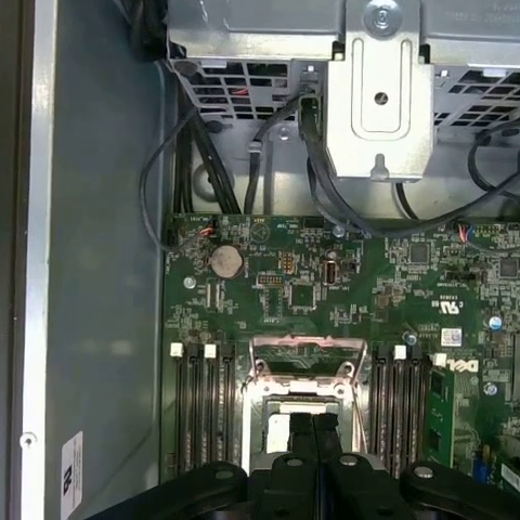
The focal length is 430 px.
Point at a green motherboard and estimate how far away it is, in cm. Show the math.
Position in the image: (425, 298)
Edges: (399, 239), (399, 451)
Size in the image = 451 - 239 = 212 px
Real size ≈ 13.5 cm
Depth = focal length * real size / size in the image = 430 * 13.5 / 212 = 27.4 cm
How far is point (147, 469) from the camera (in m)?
0.26
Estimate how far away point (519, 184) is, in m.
0.28
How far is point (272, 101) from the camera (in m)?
0.25
